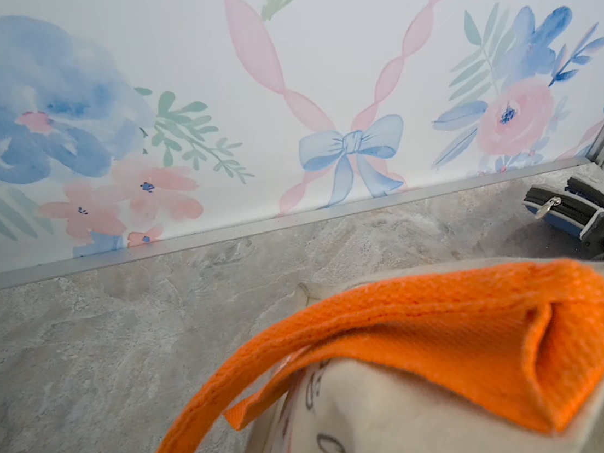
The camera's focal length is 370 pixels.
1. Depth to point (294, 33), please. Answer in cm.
Around 37.8 centimetres
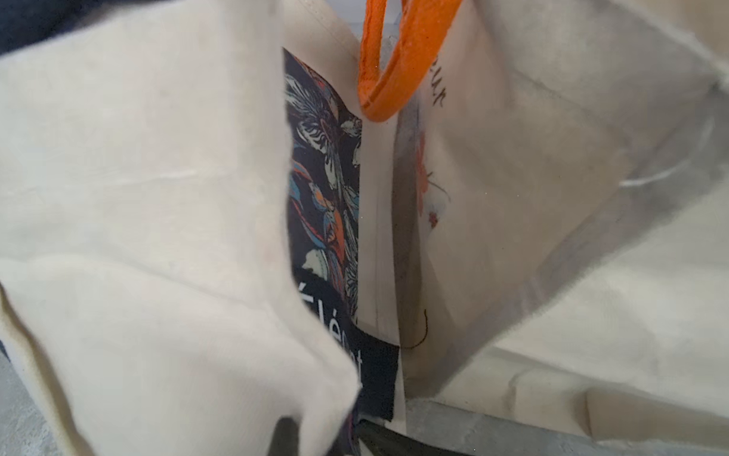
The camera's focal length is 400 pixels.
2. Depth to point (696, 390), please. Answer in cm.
Around 17.0 centimetres
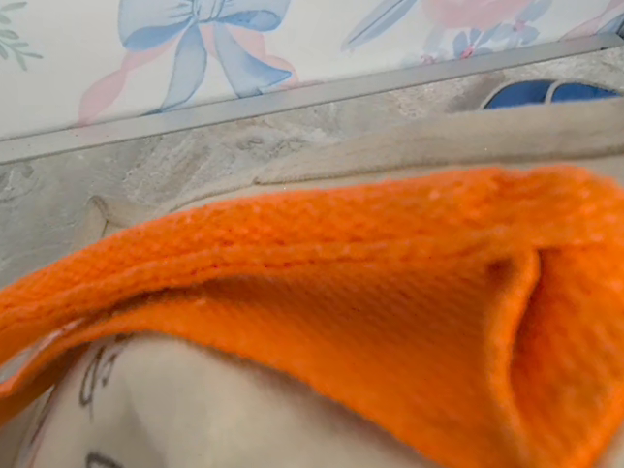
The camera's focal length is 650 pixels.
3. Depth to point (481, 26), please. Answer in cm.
Around 63.4 centimetres
